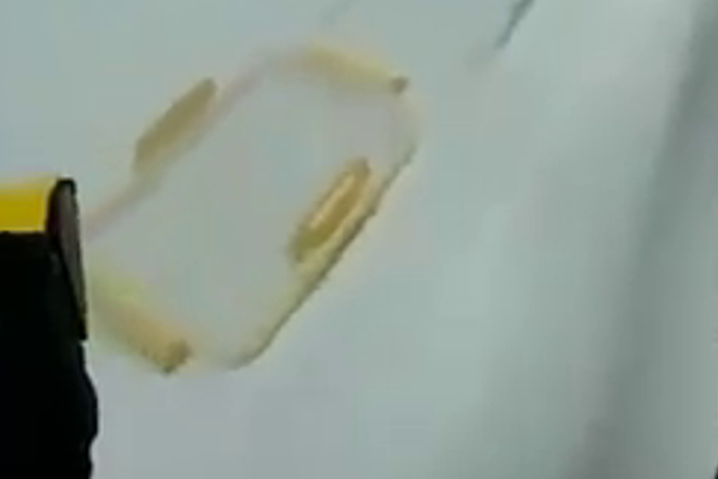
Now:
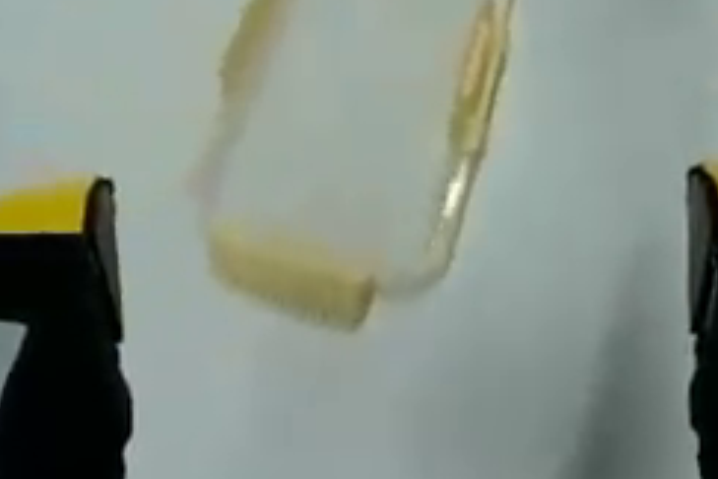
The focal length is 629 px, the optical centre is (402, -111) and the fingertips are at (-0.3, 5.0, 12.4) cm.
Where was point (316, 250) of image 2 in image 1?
[159, 307]
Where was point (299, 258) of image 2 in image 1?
[145, 309]
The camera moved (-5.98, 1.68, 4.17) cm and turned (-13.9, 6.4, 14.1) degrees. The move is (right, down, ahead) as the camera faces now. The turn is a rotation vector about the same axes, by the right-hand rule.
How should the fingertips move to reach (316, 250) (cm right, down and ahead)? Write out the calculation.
Same point in image 1: (159, 307)
Lens distortion: too large to triangulate
Depth ~ 20.9 cm
Right of the camera ~ -3.3 cm
Down from the camera ~ 13.7 cm
Offset = (right, down, depth) - fingertips = (-3.3, 13.7, 20.9) - (-0.3, 5.0, 12.4) = (-3.0, 8.7, 8.5) cm
Between the fingers? no
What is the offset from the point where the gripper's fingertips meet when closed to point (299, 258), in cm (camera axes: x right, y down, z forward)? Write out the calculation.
Same point in image 1: (145, 309)
Lens distortion: too large to triangulate
Depth ~ 20.7 cm
Right of the camera ~ -3.9 cm
Down from the camera ~ 14.0 cm
Offset = (right, down, depth) - fingertips = (-3.9, 14.0, 20.7) - (-0.3, 5.0, 12.4) = (-3.6, 9.0, 8.3) cm
Between the fingers? no
